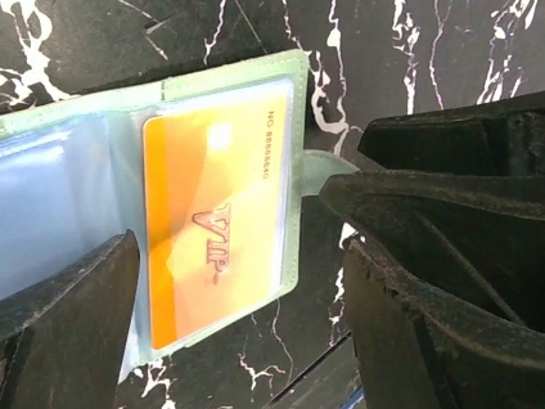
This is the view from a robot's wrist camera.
Input: Report the depth value at pixel (531, 161). [inches] Number only.
Output: 7.0
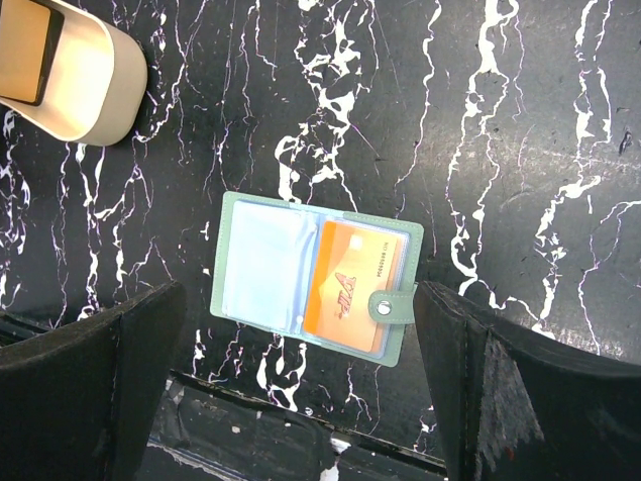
Input: Report the depth value at pixel (318, 392). [inches] Number only.
Output: 12.2
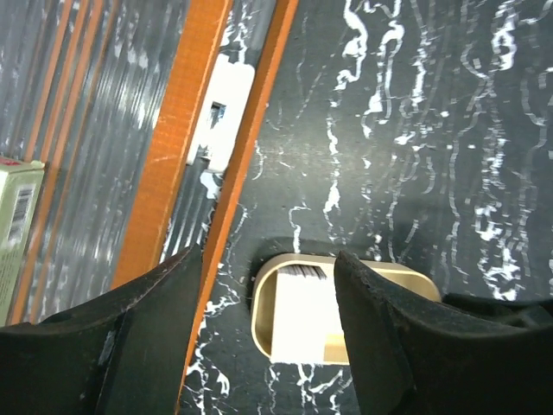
Input: Report the depth value at pixel (475, 62). [inches] Number only.
Output: 14.3
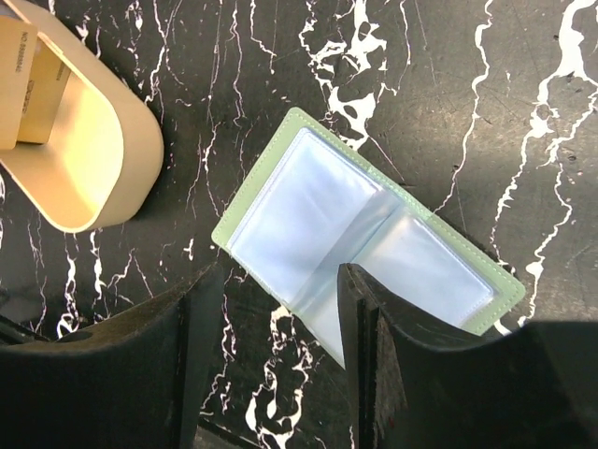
Input: Report the depth value at pixel (279, 311). [inches] Number only.
Output: 9.6
